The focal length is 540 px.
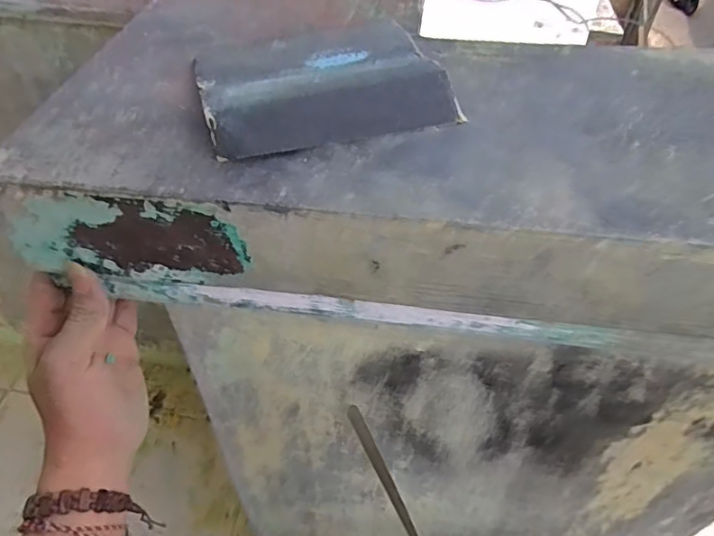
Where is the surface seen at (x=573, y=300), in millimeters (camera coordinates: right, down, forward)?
(117, 18, 288)

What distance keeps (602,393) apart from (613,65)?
0.24m

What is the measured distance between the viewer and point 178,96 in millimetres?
335

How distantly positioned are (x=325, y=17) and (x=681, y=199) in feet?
0.96

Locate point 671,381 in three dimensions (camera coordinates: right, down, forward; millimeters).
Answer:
(233, 84, 398)

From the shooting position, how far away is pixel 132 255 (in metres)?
0.31

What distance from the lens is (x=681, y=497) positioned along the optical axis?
1.731 ft

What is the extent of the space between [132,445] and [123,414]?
21 millimetres

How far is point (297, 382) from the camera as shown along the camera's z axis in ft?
1.52

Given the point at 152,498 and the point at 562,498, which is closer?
the point at 562,498

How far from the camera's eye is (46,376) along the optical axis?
0.30m

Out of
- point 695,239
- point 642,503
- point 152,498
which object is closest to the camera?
point 695,239

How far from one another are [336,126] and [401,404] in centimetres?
26.6

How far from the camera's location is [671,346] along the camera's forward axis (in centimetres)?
31.2

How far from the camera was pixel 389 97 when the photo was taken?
0.32 m

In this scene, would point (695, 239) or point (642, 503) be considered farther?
point (642, 503)

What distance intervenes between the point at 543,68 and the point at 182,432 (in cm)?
106.6

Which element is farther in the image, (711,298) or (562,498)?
(562,498)

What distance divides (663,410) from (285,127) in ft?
1.20

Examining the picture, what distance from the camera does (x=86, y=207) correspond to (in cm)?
28.4

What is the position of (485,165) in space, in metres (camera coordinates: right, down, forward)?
(0.070, -0.056, 0.293)

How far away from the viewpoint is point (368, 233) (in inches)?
10.61

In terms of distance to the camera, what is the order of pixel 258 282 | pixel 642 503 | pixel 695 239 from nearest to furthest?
pixel 695 239
pixel 258 282
pixel 642 503
